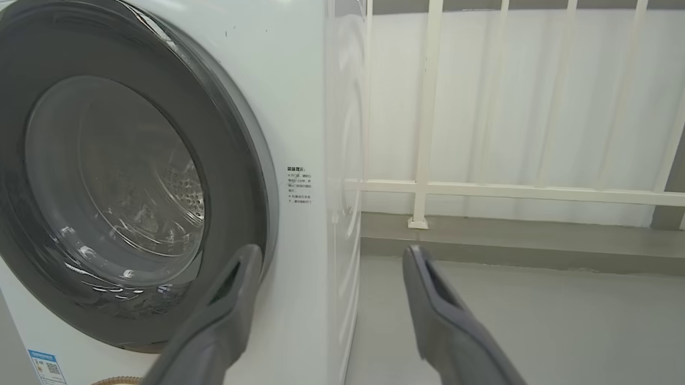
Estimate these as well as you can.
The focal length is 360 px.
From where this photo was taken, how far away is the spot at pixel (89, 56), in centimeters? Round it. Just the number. 39
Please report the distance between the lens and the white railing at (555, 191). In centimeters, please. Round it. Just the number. 122
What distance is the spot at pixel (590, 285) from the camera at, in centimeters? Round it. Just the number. 107
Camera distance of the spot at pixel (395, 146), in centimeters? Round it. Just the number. 129
